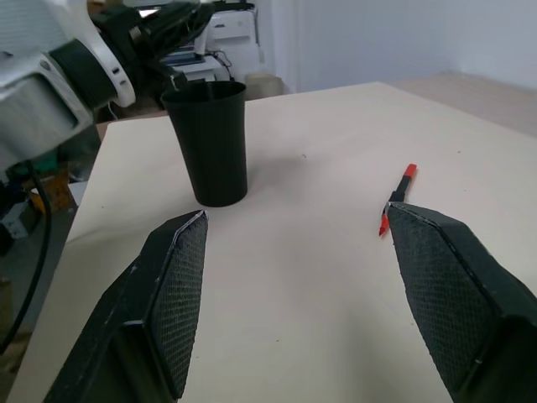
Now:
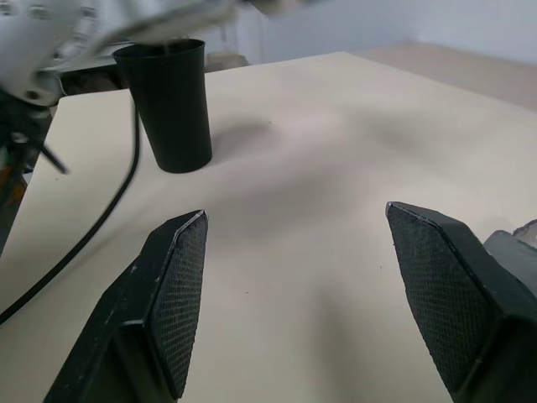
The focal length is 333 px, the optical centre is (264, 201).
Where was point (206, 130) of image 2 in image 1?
[243, 167]
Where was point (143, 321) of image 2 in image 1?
on the gripper
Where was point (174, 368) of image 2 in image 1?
on the gripper
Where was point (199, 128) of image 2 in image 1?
[237, 166]
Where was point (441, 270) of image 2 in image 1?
on the gripper
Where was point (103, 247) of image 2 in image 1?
hidden
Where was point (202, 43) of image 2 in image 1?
[244, 87]
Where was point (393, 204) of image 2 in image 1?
on the gripper
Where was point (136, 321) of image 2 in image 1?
on the gripper
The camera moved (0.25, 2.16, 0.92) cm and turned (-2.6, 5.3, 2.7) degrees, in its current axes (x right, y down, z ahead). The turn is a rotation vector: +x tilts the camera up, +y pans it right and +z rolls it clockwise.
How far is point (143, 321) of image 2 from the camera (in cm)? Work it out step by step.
Match in image 1: it moves with the camera, so can't triangulate
Depth ~ 5.6 cm
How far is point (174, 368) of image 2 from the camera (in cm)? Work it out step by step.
Match in image 1: it moves with the camera, so can't triangulate
Depth ~ 6.7 cm
